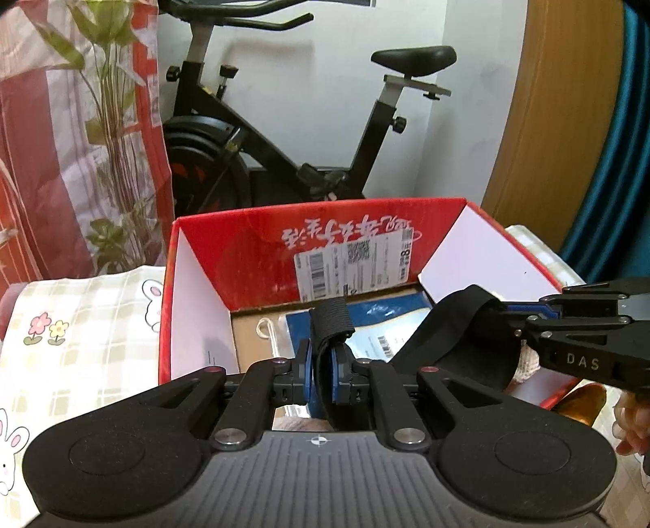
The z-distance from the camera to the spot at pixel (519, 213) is 63 centimetres.
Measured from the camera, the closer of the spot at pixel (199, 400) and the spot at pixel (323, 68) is the spot at pixel (199, 400).
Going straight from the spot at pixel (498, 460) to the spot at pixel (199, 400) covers 7 centimetres.
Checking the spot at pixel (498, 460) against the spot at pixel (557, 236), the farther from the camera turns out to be the spot at pixel (557, 236).
